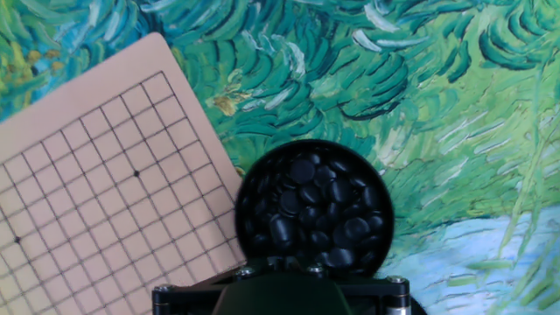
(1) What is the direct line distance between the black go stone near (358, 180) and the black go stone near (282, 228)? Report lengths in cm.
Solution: 7.5 cm
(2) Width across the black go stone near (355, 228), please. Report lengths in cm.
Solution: 2.0 cm
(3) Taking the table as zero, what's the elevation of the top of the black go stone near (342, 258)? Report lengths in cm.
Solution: 3.7 cm
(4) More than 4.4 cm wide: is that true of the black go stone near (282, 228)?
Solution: no
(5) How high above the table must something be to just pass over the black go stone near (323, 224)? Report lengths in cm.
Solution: 3.8 cm
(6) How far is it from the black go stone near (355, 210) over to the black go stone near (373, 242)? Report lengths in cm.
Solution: 2.9 cm
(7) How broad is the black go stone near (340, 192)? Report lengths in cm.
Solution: 1.9 cm
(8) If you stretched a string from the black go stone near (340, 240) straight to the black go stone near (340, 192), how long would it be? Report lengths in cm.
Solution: 4.0 cm
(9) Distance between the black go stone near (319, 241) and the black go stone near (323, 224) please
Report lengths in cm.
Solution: 1.5 cm
